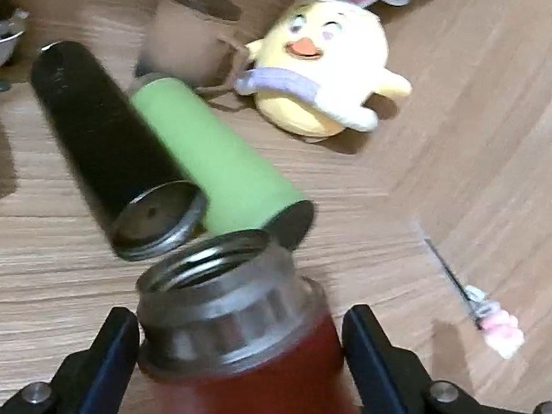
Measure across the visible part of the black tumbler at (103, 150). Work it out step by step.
True size ≈ 5.3 cm
Edge pixels: (73, 168), (148, 126)
Apparent size = √((148 − 73)² + (168 − 126)²) = 86 px
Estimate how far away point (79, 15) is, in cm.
37.2
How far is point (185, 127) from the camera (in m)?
0.277
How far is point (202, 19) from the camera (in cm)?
35.6
